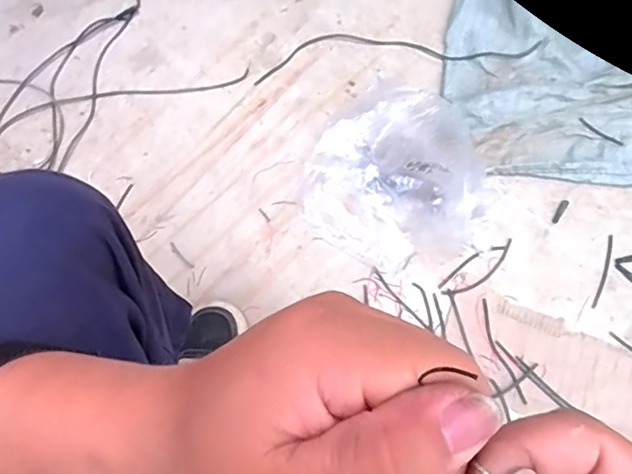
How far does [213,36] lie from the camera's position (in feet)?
2.92

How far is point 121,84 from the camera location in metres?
0.88

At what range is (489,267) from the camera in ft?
2.48

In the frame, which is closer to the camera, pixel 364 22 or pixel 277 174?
pixel 277 174

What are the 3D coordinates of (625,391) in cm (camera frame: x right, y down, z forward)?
(40.9, 20.4, 70.3)

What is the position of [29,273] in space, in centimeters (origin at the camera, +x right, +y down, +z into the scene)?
(-14.6, 1.9, 27.1)

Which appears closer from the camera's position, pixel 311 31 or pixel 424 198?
pixel 424 198

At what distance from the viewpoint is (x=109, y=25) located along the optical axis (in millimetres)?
905

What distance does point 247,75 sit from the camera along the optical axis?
2.862 feet

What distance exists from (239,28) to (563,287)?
2.145 feet

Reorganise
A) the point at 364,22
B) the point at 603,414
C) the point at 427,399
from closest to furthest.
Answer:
the point at 427,399, the point at 603,414, the point at 364,22

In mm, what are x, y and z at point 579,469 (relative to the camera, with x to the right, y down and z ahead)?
(67, 59, 136)

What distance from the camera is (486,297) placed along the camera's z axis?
741 mm

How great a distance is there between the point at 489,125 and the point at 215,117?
0.43 meters

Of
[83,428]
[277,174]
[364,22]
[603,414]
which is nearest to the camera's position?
[83,428]

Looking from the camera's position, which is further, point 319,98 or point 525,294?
point 319,98

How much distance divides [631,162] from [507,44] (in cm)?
26.9

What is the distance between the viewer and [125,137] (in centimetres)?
84.7

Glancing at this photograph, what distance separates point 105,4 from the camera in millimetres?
917

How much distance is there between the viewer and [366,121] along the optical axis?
72.7cm

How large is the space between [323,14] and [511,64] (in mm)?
322

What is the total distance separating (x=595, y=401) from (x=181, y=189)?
25.64 inches

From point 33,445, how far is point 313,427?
103 mm
